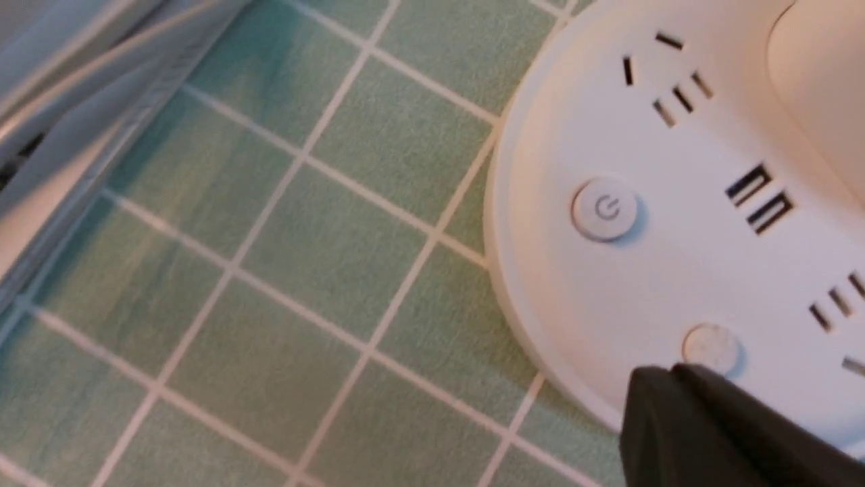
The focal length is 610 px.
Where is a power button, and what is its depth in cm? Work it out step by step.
Pixel: (605, 208)
Opposite edges: (582, 232), (628, 186)
Span in the image = √((628 − 582)² + (232 − 186)²) = 65 px
Physical span ≈ 1.5 cm
Depth = focal length × physical span / span in the image = 610 × 1.5 / 65 = 14.1 cm
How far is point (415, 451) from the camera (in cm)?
17.0
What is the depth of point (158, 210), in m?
0.18
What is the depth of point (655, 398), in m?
0.09
